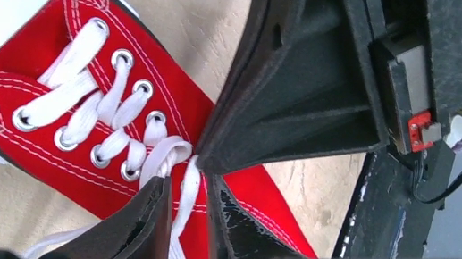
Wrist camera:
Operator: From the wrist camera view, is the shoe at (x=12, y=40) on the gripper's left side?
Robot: Yes
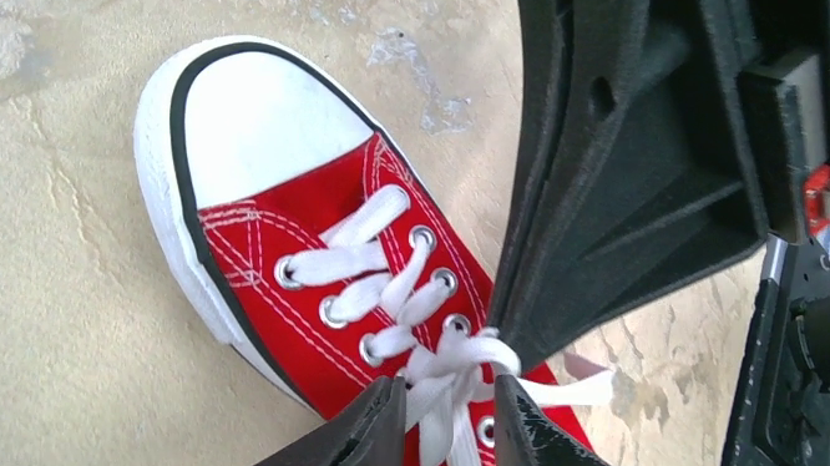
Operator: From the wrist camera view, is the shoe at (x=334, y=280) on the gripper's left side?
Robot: Yes
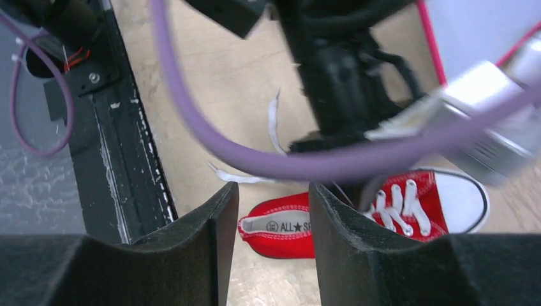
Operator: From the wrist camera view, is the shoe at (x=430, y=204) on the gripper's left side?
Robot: No
